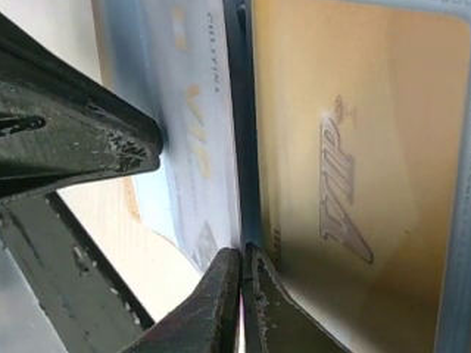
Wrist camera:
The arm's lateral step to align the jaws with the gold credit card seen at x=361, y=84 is 23 millimetres right.
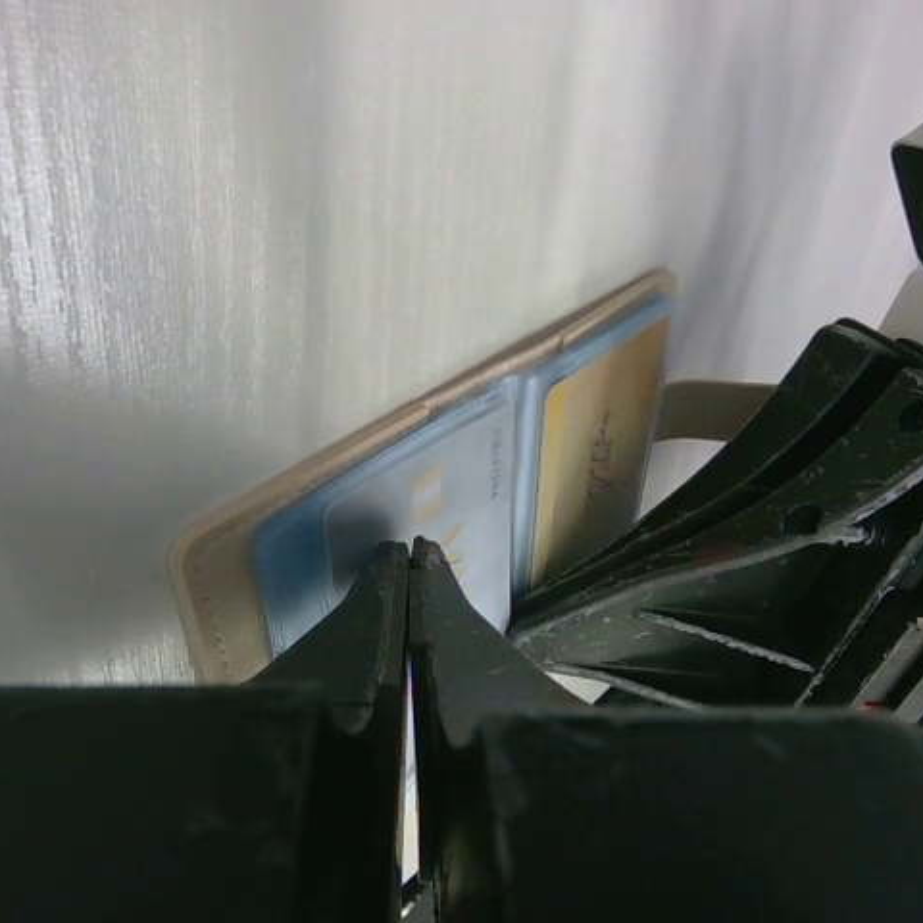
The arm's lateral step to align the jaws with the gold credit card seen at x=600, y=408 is 49 millimetres right.
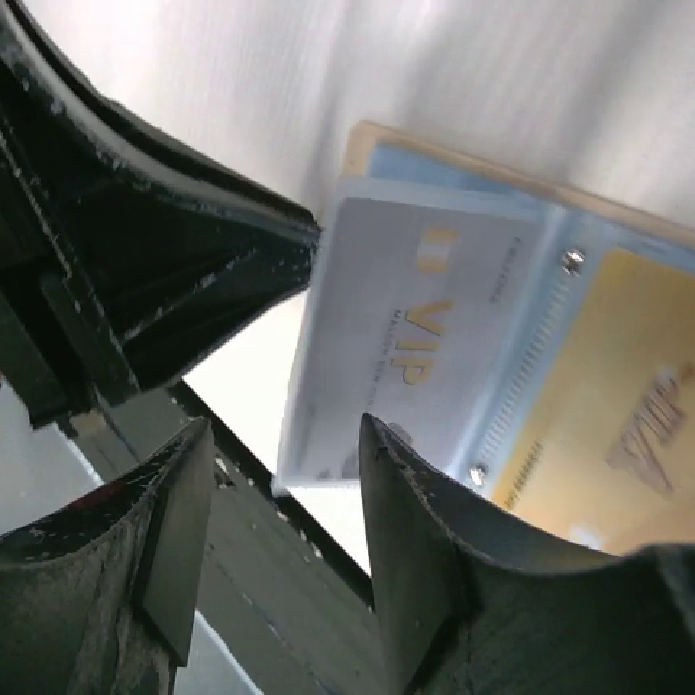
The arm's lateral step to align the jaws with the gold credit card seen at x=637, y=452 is 90 millimetres right.
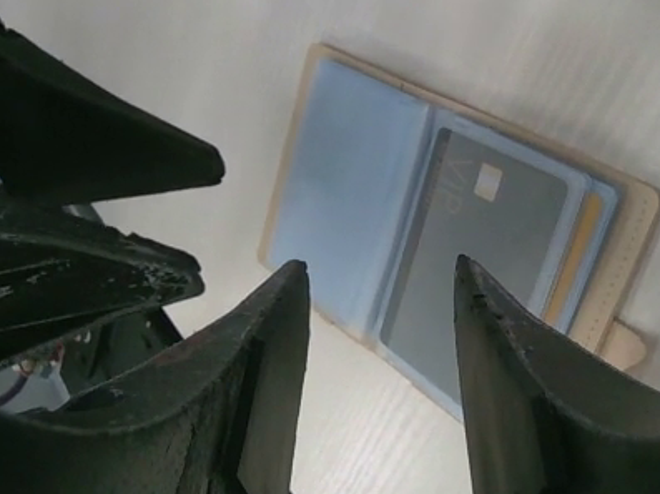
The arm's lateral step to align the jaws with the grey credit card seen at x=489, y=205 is 33 millimetres right.
